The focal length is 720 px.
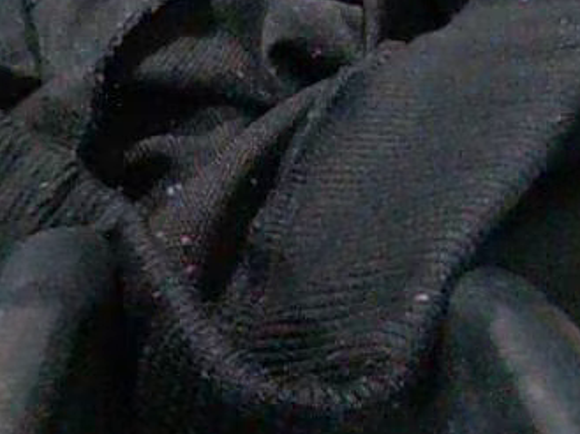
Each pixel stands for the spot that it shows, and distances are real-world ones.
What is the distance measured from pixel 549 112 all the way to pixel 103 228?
0.194 ft

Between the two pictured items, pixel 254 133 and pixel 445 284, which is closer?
pixel 445 284

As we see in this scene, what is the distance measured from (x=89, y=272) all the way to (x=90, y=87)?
5.2cm

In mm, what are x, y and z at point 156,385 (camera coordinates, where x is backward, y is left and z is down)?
(-81, 16, 20)

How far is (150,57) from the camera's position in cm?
13.0

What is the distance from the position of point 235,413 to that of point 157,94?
0.234 feet

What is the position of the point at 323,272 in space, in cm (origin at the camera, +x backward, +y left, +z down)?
(-9.3, -0.4, 0.7)

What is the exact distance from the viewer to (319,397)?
7.7cm

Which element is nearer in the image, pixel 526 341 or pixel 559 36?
pixel 526 341

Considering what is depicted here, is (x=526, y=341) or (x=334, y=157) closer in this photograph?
(x=526, y=341)

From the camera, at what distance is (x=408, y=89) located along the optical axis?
4.57 inches

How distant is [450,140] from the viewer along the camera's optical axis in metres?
0.099

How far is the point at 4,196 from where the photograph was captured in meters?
0.100

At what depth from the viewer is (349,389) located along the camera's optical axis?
77mm

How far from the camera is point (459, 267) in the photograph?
8.4 cm

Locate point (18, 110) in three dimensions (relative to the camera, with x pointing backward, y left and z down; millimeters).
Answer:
(-122, 48, -19)

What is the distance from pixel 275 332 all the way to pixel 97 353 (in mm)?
24

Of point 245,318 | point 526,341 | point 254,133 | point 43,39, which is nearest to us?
point 526,341

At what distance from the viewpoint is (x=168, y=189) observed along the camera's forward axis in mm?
121

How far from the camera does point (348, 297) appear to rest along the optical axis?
0.286ft

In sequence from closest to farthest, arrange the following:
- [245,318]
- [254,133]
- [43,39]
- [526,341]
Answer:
[526,341], [245,318], [254,133], [43,39]

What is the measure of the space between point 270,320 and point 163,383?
0.017m

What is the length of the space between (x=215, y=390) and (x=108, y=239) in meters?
0.025
